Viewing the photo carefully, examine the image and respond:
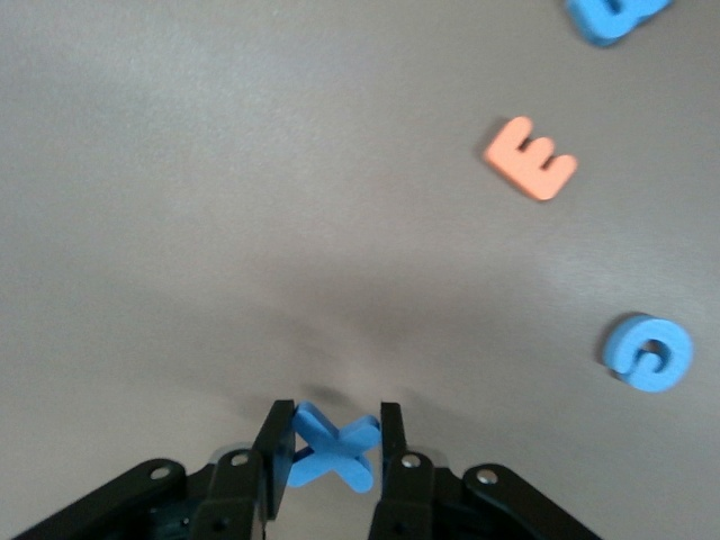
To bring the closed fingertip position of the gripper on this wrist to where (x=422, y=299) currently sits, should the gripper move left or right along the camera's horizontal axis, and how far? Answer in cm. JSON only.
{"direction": "right", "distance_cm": 3.5}

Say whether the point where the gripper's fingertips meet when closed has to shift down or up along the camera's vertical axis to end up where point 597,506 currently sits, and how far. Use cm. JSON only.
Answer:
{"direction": "down", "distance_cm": 4.6}

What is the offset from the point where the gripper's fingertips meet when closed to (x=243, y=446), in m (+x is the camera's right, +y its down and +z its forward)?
(-0.043, 0.014, 0.029)

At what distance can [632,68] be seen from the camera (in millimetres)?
173

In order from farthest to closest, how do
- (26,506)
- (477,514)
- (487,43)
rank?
(26,506) > (487,43) > (477,514)

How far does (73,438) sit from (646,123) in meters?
0.279

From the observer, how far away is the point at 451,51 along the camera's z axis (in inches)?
6.72

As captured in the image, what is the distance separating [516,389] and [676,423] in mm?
76

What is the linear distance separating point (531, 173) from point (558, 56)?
48 millimetres

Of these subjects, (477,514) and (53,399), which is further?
(53,399)

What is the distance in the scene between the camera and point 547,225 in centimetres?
18.2

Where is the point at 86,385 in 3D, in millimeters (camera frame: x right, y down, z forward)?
(-121, 48, 188)

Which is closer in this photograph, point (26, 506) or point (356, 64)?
point (356, 64)

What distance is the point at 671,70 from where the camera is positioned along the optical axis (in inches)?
6.83

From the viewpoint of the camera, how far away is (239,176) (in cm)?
17.6

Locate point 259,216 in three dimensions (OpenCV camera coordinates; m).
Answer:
(-0.043, -0.024, 0.179)

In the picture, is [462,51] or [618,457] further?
[618,457]

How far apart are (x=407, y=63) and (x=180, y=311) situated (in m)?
0.137

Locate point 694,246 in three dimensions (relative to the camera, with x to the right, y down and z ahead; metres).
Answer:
(0.141, -0.012, 0.184)

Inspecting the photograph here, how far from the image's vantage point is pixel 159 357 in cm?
18.7

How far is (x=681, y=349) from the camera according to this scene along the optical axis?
0.599 ft

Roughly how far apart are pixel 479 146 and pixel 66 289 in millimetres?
182

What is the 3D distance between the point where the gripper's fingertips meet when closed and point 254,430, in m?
0.047

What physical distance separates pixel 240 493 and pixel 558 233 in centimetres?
15.3

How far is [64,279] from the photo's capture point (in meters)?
0.181

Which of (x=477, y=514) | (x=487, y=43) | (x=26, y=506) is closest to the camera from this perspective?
(x=477, y=514)

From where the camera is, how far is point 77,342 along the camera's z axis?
18.5 cm
